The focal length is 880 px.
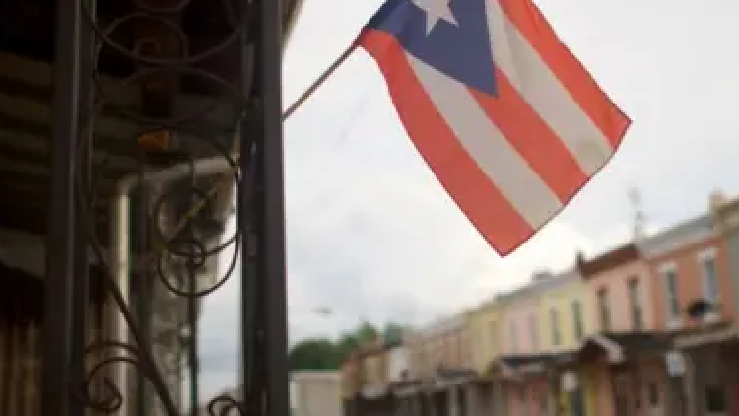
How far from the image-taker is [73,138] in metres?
2.30

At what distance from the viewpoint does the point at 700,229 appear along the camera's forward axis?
2905 centimetres

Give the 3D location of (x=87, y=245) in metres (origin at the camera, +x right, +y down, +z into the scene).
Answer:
(-0.73, 0.10, 2.31)

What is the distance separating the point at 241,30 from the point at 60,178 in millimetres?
655

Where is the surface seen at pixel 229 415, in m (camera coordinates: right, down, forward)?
(-0.39, 0.58, 2.43)

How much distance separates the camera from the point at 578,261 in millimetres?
36658

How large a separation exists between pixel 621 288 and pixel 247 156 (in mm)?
32850

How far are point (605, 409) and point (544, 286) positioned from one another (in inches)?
349

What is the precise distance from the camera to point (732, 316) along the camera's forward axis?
2710 centimetres

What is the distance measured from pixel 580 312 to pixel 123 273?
33035mm

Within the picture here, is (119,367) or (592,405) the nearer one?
(119,367)

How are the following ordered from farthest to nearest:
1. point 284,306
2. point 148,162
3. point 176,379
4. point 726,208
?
point 726,208, point 176,379, point 148,162, point 284,306

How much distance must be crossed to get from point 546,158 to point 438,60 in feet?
1.83

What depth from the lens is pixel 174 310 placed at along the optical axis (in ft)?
46.0

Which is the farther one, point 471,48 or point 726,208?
point 726,208

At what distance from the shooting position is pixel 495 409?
4490 centimetres

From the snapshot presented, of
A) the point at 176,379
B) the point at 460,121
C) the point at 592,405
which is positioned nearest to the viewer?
the point at 460,121

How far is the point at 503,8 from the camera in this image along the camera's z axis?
3.43 meters

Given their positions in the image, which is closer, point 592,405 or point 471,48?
point 471,48

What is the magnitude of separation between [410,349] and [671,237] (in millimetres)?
34792

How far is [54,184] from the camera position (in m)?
2.26

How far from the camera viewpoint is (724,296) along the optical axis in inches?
1088

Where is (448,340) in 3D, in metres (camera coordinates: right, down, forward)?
(5.03, 8.41, 55.45)
